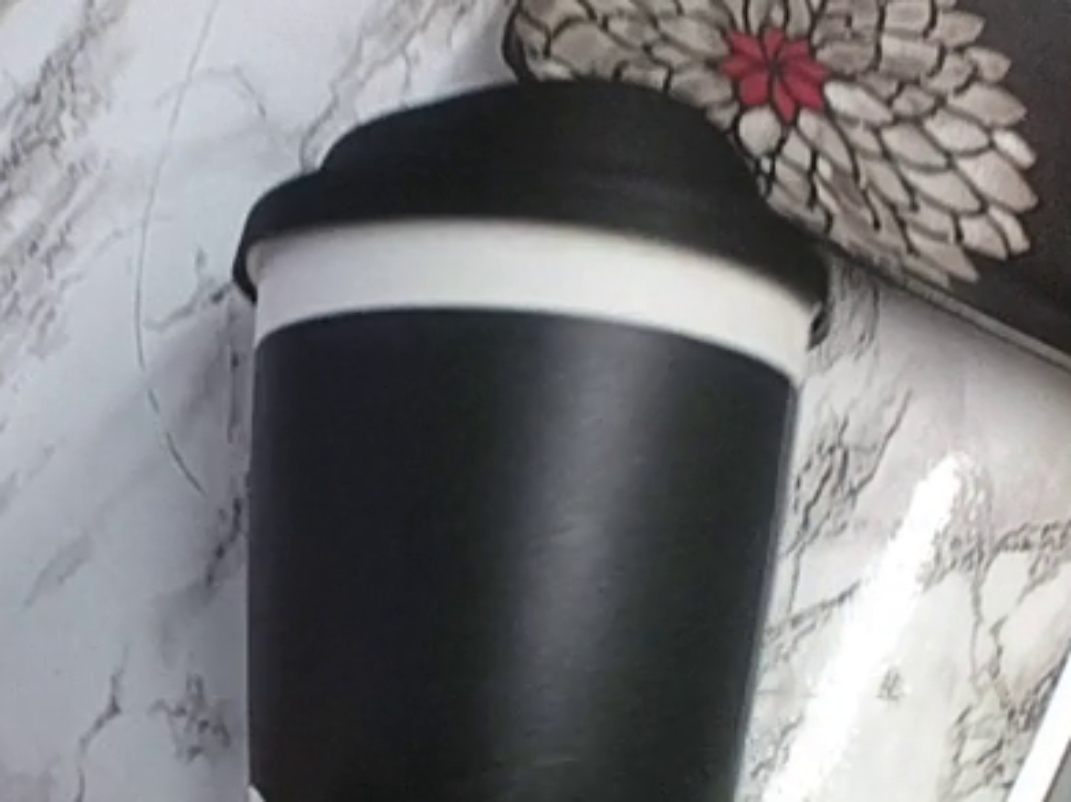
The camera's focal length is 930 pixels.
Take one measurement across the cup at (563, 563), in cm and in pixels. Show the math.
True span ~ 6.5 cm
Edge pixels: (250, 563), (771, 563)
Span in pixels = 771 - 250 = 521 px
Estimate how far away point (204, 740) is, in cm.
16.0
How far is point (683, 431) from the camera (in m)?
0.102
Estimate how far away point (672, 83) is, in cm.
19.3
